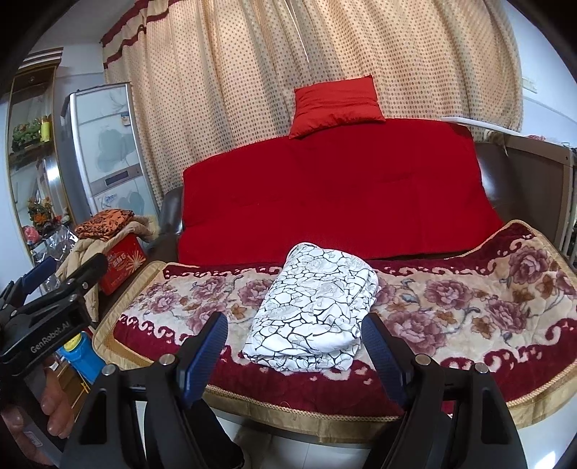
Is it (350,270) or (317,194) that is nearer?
(350,270)

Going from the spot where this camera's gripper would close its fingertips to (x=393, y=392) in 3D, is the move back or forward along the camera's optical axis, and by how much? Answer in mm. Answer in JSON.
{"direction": "back", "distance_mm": 58}

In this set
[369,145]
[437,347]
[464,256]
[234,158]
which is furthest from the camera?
[234,158]

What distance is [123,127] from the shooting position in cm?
99.1

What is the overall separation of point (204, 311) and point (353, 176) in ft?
2.252

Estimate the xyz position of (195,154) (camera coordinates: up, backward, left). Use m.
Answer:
(0.619, -1.188, 0.606)

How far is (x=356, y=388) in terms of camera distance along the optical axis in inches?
13.19

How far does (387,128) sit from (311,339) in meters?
0.801

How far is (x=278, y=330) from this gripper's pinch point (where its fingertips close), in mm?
257

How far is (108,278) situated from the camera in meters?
0.740

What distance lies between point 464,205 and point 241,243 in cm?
88.5

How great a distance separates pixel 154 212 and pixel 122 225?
620 millimetres

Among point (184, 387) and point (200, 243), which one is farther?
point (200, 243)

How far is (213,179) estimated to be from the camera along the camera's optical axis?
100.6 centimetres

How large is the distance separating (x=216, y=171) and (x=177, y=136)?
1.686ft

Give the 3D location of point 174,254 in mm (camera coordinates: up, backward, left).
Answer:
(-4, -1049, 621)

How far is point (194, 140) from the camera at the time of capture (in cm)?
114.1

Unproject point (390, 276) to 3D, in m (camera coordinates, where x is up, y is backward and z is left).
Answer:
(-0.065, -0.595, -0.281)

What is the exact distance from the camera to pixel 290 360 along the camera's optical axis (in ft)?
1.222

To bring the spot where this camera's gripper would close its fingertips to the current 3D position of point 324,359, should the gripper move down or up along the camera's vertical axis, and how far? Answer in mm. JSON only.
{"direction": "down", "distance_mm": 149}

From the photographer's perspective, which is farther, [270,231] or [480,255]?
[270,231]

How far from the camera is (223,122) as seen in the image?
1.058 meters

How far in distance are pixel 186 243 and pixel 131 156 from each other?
857mm

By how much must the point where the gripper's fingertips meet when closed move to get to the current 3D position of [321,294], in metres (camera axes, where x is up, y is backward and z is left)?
(-0.041, -0.286, -0.053)

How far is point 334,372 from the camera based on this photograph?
1.211 feet

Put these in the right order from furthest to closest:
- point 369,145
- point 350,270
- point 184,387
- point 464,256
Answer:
1. point 369,145
2. point 464,256
3. point 350,270
4. point 184,387

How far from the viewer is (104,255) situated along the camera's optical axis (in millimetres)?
132
